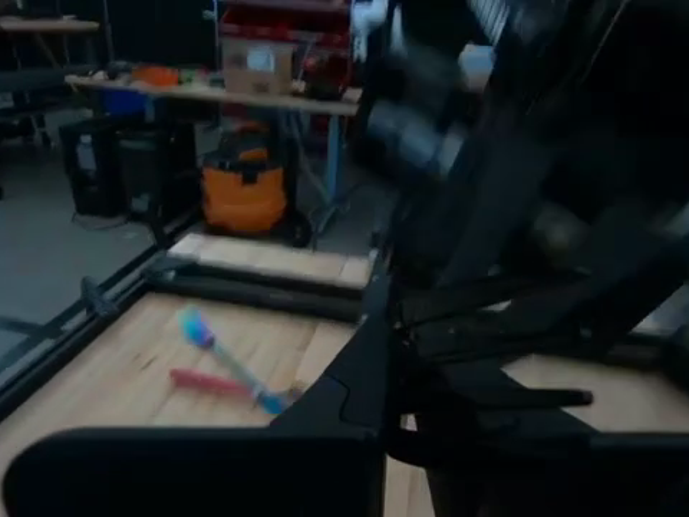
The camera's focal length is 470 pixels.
1. Please tell me the depth of the dark utensil @ (213,382) as seen from the camera. No need to be exact. Reply in plain English.
Around 50 centimetres.
2. Please tell me the depth of the surface at (86,32) as seen from the camera. No need to be exact. Reply in plain English.
Around 349 centimetres.
3. Please tell me the depth of the surface at (274,216) as seen from the camera. No need to be exact. Reply in plain English.
Around 261 centimetres.
4. Please tell me the depth of the surface at (55,49) as seen from the camera. No need to be exact. Reply in plain English.
Around 345 centimetres.
5. Please tell me the depth of the surface at (213,341) as seen from the camera. No need to be exact. Reply in plain English.
Around 57 centimetres.
6. Please tell me the depth of the surface at (329,78) as seen from the camera. No need to be exact. Reply in plain English.
Around 273 centimetres.
7. What's the distance to the surface at (342,59) from the camera position? No need to be exact. Reply in plain English.
Depth: 290 centimetres.
